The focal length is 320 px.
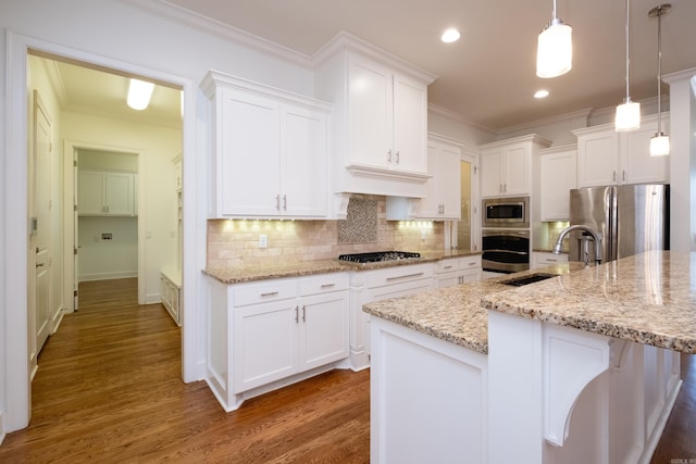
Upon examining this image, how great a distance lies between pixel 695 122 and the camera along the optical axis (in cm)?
346

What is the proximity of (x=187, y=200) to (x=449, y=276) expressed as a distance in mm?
2766

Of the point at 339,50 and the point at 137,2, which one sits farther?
the point at 339,50

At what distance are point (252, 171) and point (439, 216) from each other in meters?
2.45

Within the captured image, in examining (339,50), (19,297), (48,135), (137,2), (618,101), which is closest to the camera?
(19,297)

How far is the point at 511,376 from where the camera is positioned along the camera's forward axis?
33.6 inches

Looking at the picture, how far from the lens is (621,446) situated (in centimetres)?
138

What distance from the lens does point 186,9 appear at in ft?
7.86

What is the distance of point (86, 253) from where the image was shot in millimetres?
6816

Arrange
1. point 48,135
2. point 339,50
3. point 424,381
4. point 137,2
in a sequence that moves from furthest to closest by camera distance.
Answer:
point 48,135 > point 339,50 > point 137,2 > point 424,381

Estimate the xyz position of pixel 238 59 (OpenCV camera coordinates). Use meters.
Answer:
(-0.94, -1.49, 2.76)

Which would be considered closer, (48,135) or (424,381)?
(424,381)

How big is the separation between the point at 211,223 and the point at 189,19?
1574 millimetres

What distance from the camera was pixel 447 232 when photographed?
4574mm

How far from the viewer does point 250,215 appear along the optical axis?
249cm

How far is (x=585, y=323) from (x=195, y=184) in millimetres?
2590

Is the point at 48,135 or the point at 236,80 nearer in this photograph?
the point at 236,80

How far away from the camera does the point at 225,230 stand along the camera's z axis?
267cm

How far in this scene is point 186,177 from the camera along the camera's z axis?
2502 millimetres

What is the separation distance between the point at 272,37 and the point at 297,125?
0.79 metres

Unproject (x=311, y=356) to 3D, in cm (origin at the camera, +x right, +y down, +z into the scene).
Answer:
(-29, 99, 254)

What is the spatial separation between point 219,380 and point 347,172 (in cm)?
194

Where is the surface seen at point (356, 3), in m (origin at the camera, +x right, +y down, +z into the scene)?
(0.06, -1.64, 2.30)
